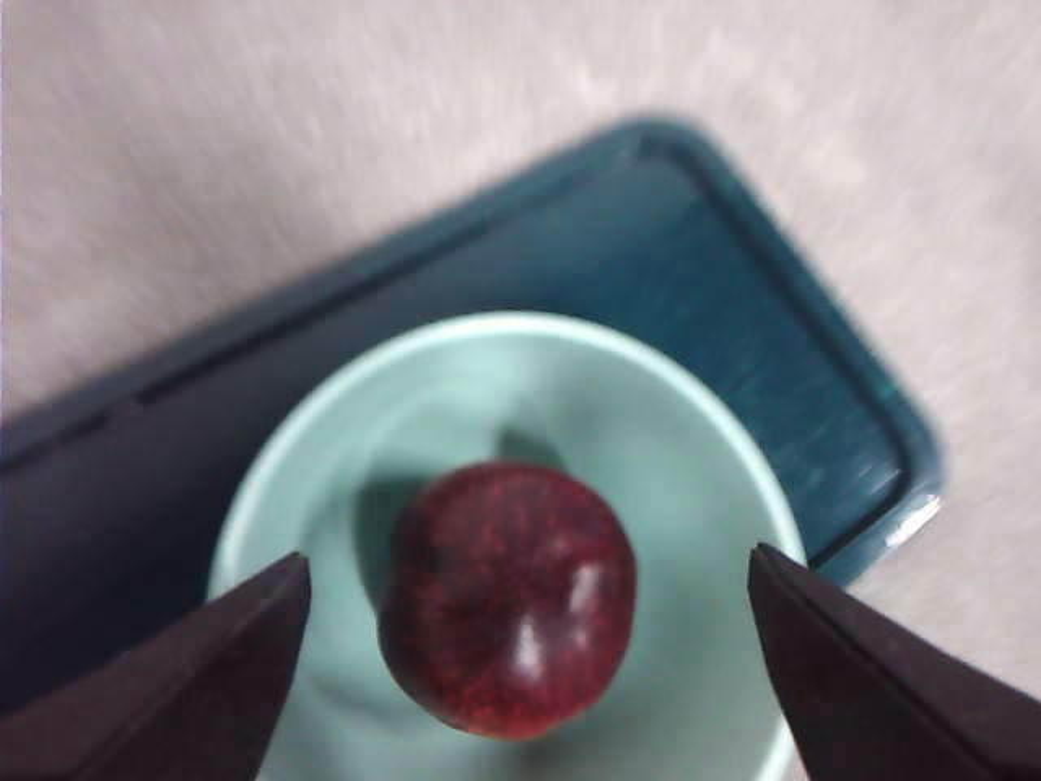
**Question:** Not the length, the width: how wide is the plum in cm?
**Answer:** Something like 5.4 cm.

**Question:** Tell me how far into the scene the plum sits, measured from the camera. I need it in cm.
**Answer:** I'd estimate 14.8 cm.

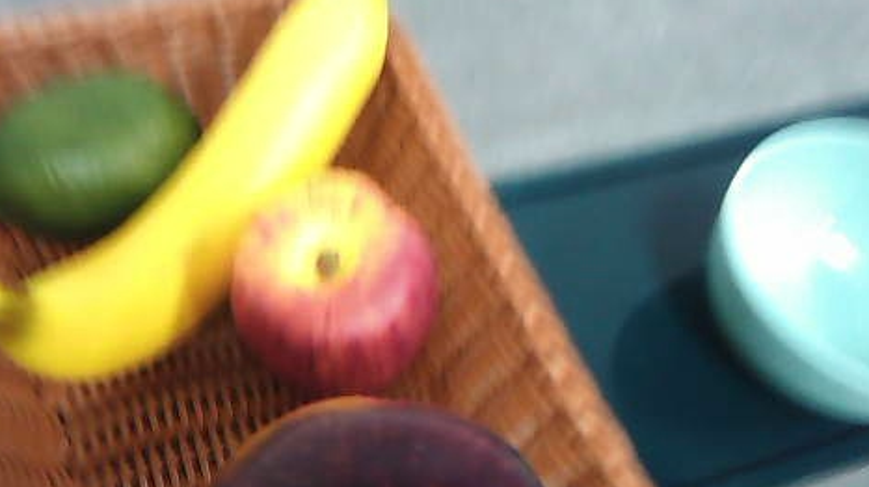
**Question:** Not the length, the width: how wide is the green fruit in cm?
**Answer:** Something like 7.5 cm.

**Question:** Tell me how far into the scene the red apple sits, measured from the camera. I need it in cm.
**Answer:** I'd estimate 26.3 cm.

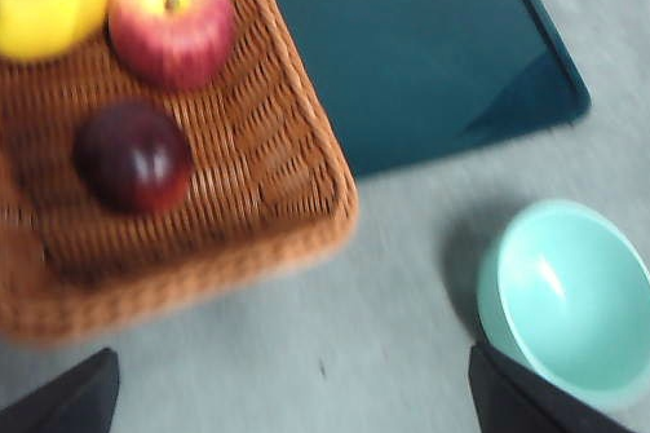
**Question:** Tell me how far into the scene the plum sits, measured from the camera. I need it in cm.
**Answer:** I'd estimate 28.6 cm.

